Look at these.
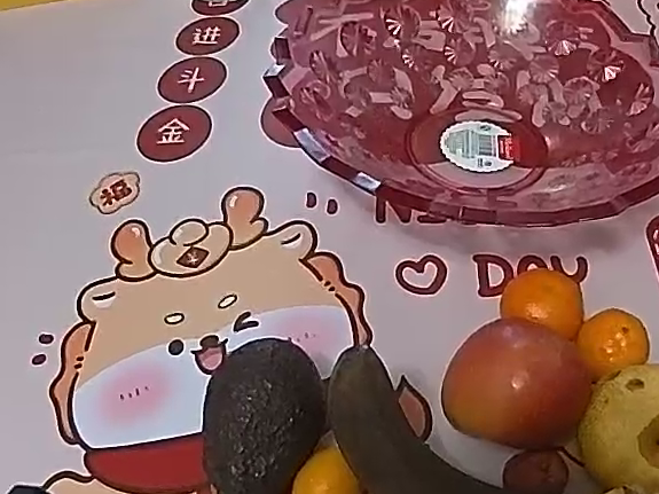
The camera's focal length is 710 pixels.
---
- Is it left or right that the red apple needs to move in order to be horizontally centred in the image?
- Left.
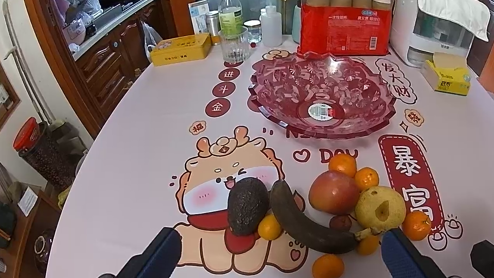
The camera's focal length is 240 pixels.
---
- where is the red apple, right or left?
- Right.
